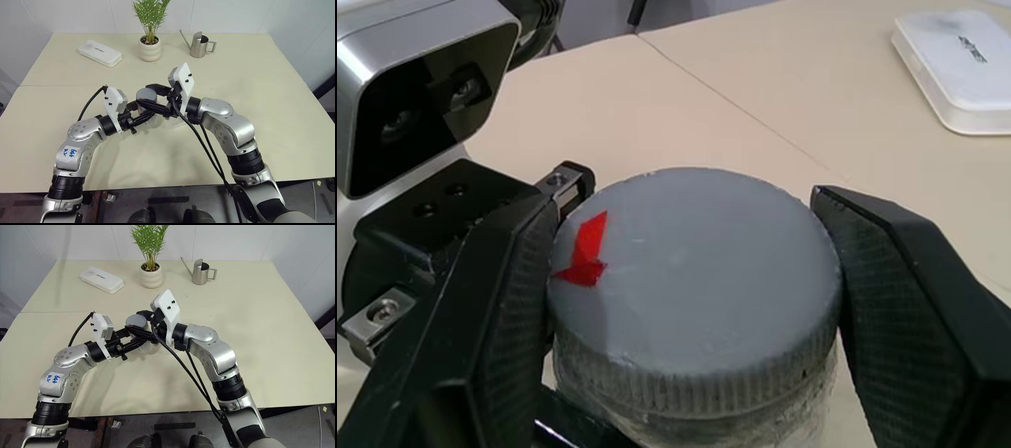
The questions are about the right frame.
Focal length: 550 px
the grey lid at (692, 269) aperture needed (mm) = 45
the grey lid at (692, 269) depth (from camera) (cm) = 9
